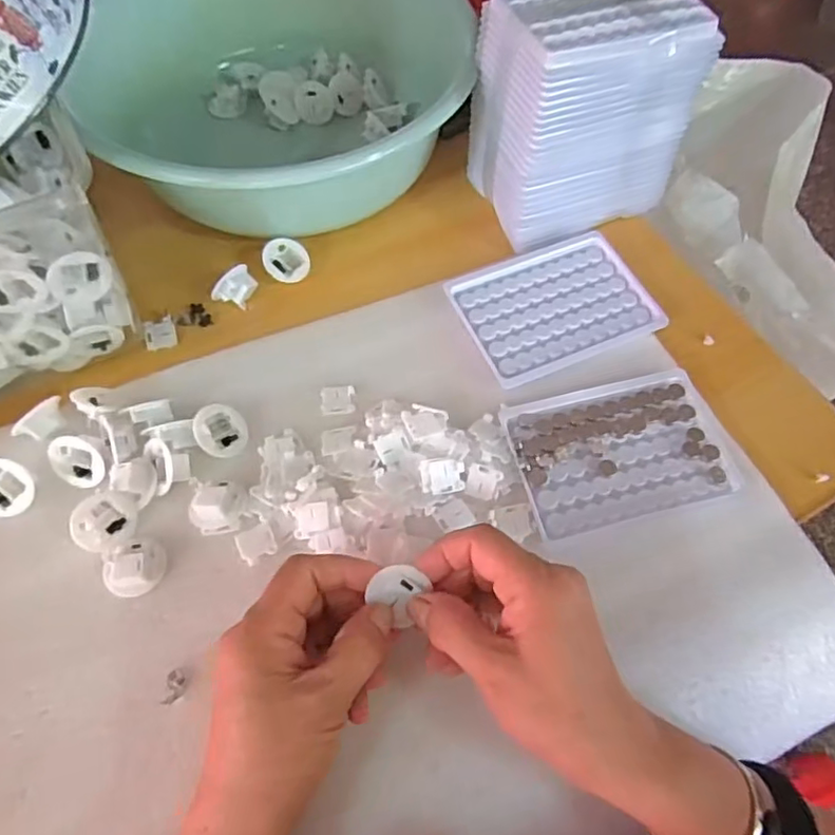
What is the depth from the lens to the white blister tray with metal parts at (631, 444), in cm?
38.3
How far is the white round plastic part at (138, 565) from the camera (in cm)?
33.8
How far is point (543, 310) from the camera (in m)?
0.430
